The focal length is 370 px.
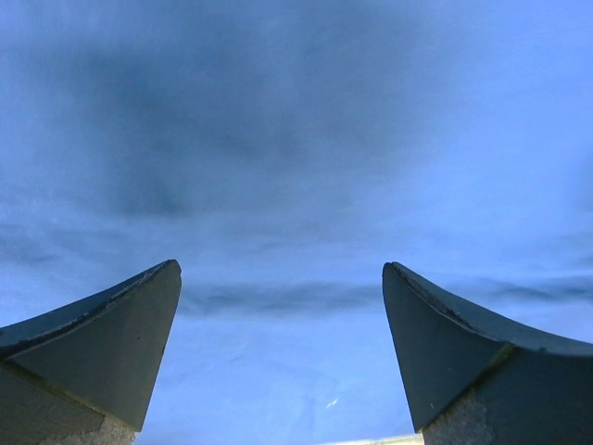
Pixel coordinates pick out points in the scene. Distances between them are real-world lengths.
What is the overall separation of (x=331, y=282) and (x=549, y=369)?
0.561 feet

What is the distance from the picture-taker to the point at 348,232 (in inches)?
7.59

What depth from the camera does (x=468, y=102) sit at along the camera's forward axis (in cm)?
15.1

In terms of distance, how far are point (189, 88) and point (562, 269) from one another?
0.289 meters

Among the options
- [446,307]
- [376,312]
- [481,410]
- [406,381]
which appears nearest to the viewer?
[481,410]

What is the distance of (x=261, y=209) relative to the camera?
0.171 m

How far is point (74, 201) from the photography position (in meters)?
0.149

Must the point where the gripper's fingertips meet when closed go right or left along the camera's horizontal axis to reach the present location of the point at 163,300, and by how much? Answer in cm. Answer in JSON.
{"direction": "left", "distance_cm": 4.1}

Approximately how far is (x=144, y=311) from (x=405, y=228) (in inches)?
5.55

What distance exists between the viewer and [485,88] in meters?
0.148

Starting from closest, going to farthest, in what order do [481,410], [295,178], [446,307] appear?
[481,410], [446,307], [295,178]

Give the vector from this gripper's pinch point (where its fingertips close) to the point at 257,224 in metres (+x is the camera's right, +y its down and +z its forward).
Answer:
(-0.012, -0.017, 0.027)

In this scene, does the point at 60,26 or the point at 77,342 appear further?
the point at 60,26

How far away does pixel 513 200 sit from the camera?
0.201 metres

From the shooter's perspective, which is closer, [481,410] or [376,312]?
[481,410]

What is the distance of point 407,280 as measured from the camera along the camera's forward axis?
119 mm

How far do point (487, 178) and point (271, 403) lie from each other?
0.275 meters

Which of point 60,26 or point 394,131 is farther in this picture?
point 394,131

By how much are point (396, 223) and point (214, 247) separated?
0.096 meters

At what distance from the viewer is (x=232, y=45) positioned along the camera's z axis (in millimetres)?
119

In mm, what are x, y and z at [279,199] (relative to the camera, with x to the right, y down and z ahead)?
(-6, -11, 168)

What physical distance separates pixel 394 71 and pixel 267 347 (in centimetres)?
20.3

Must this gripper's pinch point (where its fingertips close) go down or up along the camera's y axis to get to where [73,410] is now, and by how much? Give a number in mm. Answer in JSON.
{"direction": "down", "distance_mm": 24}

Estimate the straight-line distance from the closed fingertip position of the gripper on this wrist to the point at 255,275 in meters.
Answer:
0.058

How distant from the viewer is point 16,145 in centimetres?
12.9

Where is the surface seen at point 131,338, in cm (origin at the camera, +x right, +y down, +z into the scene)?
(-4.7, 3.3, 10.5)

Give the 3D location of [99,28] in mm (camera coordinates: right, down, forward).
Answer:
(-58, -59, 109)
